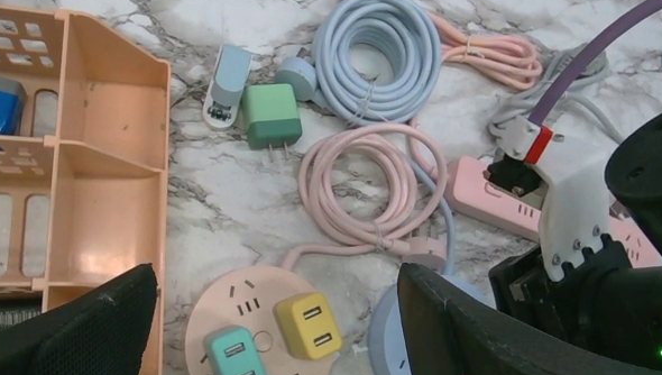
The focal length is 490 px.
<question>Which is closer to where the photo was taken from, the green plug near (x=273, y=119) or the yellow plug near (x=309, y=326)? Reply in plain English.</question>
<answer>The yellow plug, I think.</answer>
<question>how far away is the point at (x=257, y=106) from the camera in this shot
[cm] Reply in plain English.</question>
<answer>38.2 cm from the camera.</answer>
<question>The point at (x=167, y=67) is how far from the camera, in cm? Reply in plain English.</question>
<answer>Close to 34.8 cm.</answer>
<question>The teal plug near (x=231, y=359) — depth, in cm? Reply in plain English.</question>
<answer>The teal plug near (x=231, y=359) sits about 28.0 cm away.</answer>
